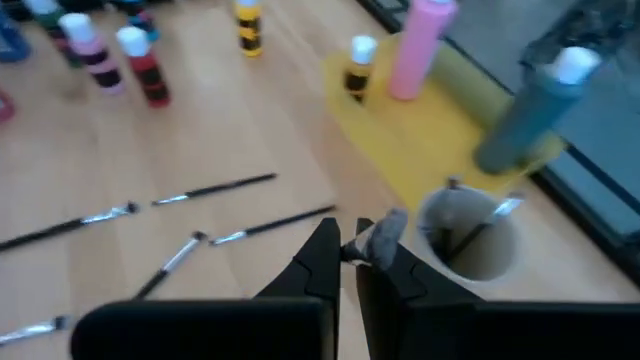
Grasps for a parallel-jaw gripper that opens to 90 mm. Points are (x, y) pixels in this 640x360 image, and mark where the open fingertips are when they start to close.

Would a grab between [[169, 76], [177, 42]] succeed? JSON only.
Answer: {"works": false, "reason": "misses"}

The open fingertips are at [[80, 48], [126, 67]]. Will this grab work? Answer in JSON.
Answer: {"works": false, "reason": "slips"}

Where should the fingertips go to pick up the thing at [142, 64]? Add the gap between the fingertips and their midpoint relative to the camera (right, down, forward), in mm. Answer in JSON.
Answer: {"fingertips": [[119, 63], [162, 52]], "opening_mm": 49, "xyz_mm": [-211, -143, 384]}

